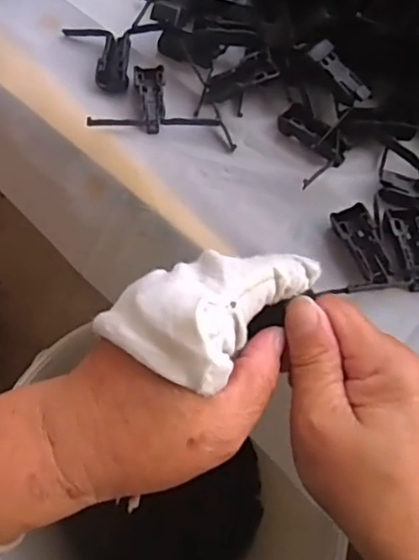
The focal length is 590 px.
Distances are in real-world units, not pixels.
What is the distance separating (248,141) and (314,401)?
0.187m

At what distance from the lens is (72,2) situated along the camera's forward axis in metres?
0.414

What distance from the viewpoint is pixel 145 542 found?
0.728 m

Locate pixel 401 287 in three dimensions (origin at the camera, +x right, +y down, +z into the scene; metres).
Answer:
(0.109, 0.002, 0.354)

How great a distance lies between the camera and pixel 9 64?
1.279ft

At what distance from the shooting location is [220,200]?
0.361 m

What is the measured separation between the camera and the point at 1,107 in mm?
392

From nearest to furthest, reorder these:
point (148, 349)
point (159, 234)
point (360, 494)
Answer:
point (148, 349)
point (360, 494)
point (159, 234)

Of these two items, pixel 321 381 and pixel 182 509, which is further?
pixel 182 509

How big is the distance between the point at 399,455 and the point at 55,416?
139 mm

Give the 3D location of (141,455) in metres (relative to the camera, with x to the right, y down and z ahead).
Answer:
(-0.026, 0.065, 0.236)

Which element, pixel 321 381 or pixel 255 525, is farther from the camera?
pixel 255 525

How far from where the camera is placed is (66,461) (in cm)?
24.2

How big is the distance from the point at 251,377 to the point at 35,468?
0.309 ft

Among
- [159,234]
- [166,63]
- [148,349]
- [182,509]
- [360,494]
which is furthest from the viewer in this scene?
[182,509]

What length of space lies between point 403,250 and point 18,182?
26.3 centimetres

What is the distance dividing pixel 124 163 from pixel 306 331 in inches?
6.49

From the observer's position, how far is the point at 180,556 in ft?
2.436

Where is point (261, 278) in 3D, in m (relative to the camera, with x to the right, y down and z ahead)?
(0.021, -0.002, 0.256)

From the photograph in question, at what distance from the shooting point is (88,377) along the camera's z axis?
253mm

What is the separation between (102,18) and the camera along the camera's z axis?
15.95 inches

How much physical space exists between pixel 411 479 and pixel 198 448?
87mm

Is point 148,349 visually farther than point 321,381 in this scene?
No
